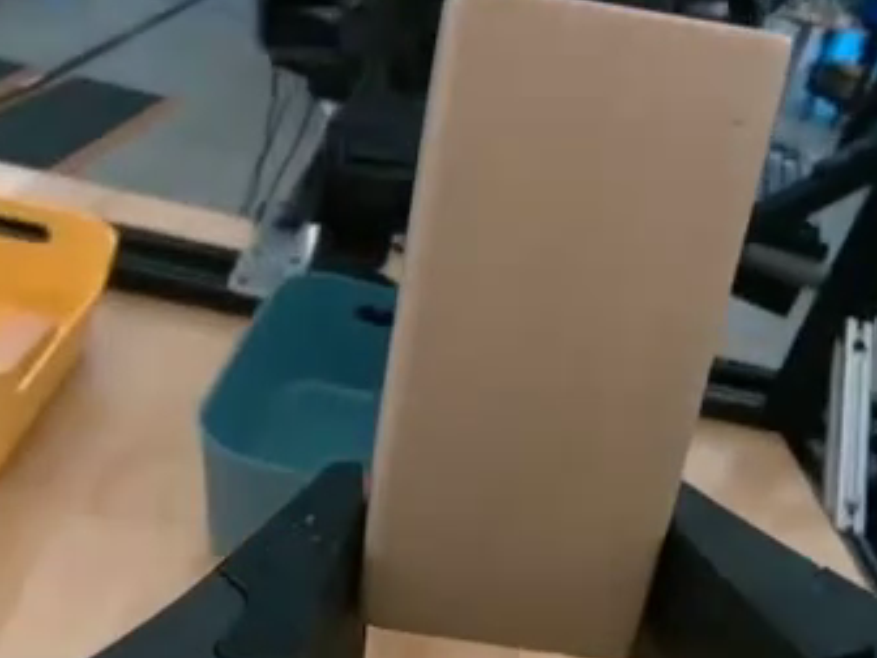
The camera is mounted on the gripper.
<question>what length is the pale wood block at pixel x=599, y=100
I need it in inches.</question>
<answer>2.5 in</answer>
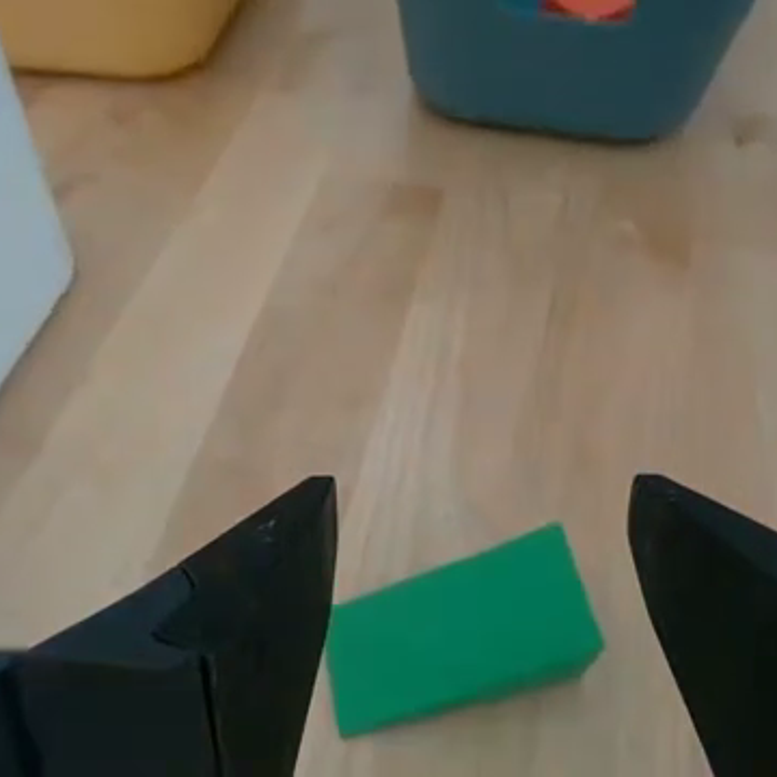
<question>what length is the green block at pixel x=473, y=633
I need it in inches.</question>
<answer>2.4 in</answer>
